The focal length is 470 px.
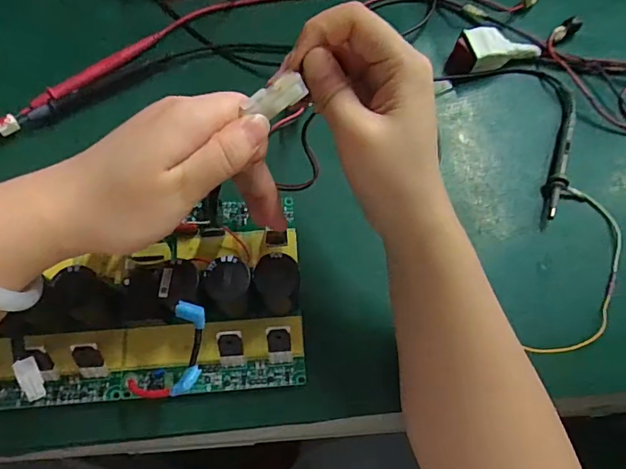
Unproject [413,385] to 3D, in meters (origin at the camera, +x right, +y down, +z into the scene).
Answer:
(0.063, 0.094, 0.293)

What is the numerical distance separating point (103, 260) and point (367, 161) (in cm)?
21.5

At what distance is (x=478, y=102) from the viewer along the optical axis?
40.7 centimetres

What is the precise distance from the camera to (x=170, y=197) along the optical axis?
21.6 centimetres

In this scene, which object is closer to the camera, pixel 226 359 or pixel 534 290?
pixel 226 359

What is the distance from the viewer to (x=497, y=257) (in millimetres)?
362

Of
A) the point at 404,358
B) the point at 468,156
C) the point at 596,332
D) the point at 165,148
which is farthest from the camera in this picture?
the point at 468,156

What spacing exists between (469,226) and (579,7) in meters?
0.252

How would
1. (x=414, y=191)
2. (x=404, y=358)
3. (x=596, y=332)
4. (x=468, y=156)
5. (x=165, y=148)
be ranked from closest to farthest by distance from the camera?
(x=165, y=148), (x=414, y=191), (x=404, y=358), (x=596, y=332), (x=468, y=156)

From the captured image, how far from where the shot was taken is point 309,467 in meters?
0.472

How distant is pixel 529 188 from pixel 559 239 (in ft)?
0.153

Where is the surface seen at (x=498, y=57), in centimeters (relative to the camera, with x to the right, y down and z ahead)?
(15.8, -15.0, 40.1)

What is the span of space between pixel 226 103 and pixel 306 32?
55mm

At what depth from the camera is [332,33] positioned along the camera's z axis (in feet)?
0.776

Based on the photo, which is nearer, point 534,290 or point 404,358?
point 404,358

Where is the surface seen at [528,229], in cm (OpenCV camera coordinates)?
(16.6, -0.3, 36.3)

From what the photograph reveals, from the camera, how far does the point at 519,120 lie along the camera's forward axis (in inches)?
15.87

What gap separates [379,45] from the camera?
0.235 m

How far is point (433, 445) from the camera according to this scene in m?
0.289

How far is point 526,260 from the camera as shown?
36.0 centimetres

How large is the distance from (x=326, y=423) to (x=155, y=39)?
34.6 cm

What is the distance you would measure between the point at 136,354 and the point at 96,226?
140 millimetres
